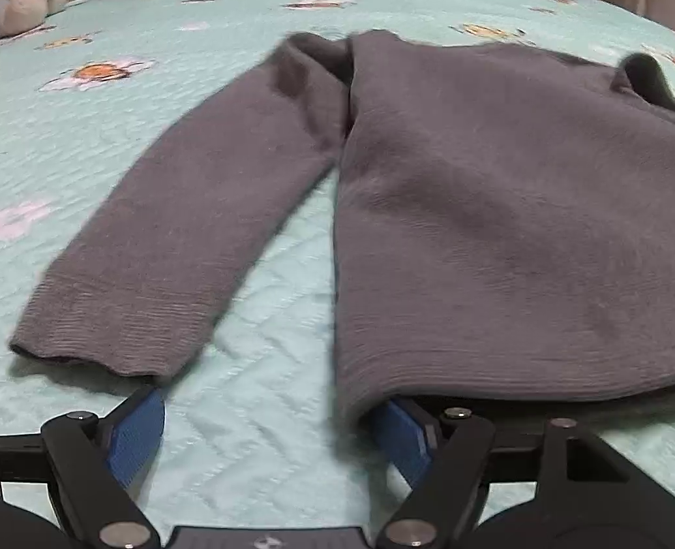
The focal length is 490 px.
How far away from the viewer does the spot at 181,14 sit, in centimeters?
82.7
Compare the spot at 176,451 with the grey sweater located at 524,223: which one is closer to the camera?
spot at 176,451
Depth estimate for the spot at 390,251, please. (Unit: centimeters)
20.0
